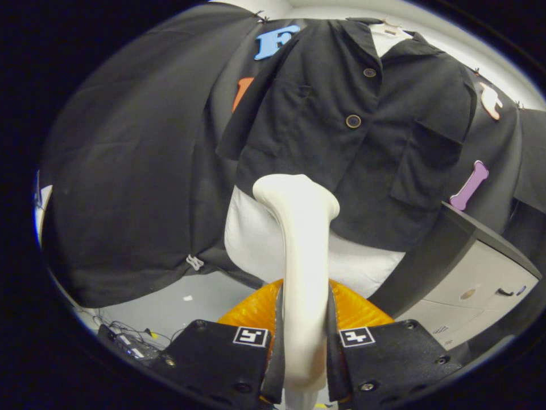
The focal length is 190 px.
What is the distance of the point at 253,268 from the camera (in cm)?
33.8

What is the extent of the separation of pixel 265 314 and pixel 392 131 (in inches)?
11.90

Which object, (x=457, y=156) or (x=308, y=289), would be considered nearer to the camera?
(x=308, y=289)

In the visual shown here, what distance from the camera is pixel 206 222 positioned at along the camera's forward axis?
3.935 feet

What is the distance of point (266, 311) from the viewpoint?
3.67 inches

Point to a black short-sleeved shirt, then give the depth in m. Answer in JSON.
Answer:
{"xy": [349, 136], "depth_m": 0.244}

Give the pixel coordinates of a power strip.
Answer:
[130,341]

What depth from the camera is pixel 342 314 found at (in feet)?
0.28

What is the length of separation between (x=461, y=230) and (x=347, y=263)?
20.1cm

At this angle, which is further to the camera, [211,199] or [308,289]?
[211,199]

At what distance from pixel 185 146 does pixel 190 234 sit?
2.194 feet

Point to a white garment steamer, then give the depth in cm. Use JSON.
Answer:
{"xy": [304, 256], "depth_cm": 11.6}

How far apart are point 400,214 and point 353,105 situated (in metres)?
0.21

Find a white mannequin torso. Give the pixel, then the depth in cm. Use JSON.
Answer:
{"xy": [258, 239], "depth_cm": 32.1}

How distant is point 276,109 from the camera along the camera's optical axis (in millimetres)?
278

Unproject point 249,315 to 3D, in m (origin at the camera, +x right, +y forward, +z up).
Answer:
(-0.017, 0.089, -0.071)

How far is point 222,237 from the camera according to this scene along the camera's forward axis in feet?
4.38

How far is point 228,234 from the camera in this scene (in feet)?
1.16

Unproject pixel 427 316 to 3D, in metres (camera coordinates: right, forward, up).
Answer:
(0.271, 0.189, -0.239)

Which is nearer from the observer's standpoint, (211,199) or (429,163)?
(429,163)

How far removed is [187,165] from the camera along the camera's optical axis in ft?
3.10
